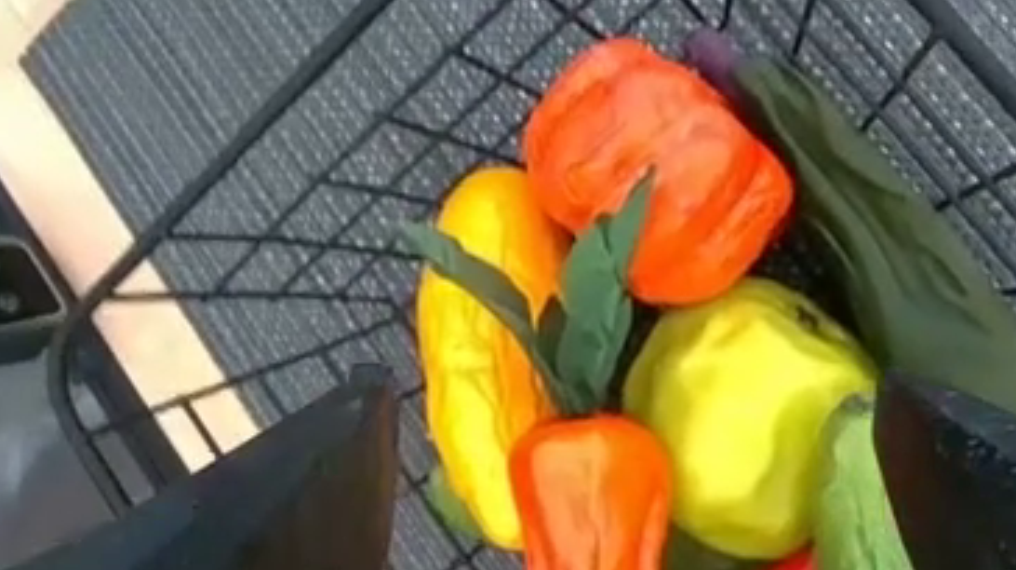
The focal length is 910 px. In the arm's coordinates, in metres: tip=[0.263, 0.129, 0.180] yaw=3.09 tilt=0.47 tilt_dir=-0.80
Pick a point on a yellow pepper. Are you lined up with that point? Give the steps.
Yellow pepper: at (749, 367)
Spot straight below the gripper: (795, 290)
Offset right in the image ~ -0.008 m
Offset up in the image ~ -0.018 m
Image right, in the arm's axes = (cos(yaw), sin(yaw)) = (cos(3.09), sin(3.09)) = (-0.999, 0.052)
Image up, in the arm's axes = (-sin(yaw), cos(yaw)) = (-0.052, -0.999)
Move = offset right * image right + offset up * image up = -0.008 * (-0.999, 0.052) + (-0.018) * (-0.052, -0.999) = (0.009, 0.018) m
Goal = tip + move = (0.263, 0.129) + (0.009, 0.018) = (0.272, 0.147) m
Length of the move = sqrt(0.009**2 + 0.018**2) = 0.02012 m
Lined up (within 0.02 m)? 0.02012 >= 0.02, so no
